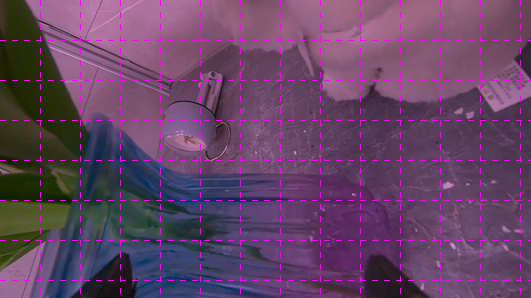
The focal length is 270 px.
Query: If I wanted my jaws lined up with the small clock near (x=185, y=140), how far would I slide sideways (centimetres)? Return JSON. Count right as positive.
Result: {"right_cm": -11.0}
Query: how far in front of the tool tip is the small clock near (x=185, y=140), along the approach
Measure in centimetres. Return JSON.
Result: {"estimate_cm": 29.7}
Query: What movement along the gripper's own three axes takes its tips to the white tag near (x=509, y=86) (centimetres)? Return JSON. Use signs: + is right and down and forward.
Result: {"right_cm": 17.5, "down_cm": -2.2, "forward_cm": 11.1}
